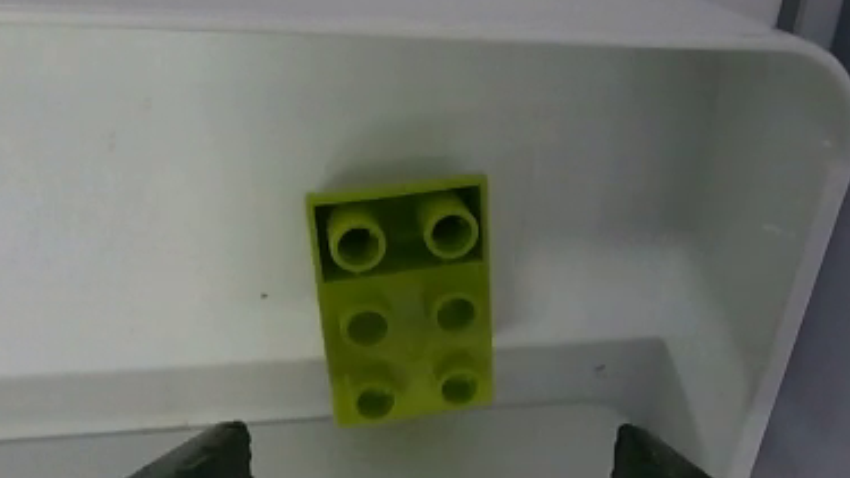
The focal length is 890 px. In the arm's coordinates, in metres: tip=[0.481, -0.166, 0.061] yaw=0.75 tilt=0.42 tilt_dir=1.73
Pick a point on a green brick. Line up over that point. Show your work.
Green brick: pixel (400, 252)
Spot straight below the gripper: (406, 377)
Error right in the picture ≈ 0.000 m
Error up in the picture ≈ 0.025 m
Picture right, in the arm's axes = (cos(yaw), sin(yaw)) = (cos(0.75), sin(0.75)) = (0.732, 0.682)
Picture up, in the arm's axes = (-sin(yaw), cos(yaw)) = (-0.682, 0.732)
Move = error right · picture right + error up · picture up = 0.000 · (0.732, 0.682) + 0.025 · (-0.682, 0.732) = (-0.017, 0.018) m
New position = tip + move = (0.481, -0.166) + (-0.017, 0.018) = (0.464, -0.148) m
Distance to move = √((-0.017)² + 0.018²) = 0.025 m
Lined up before moving (within 0.02 m)? 0.025 ≥ 0.02, so no
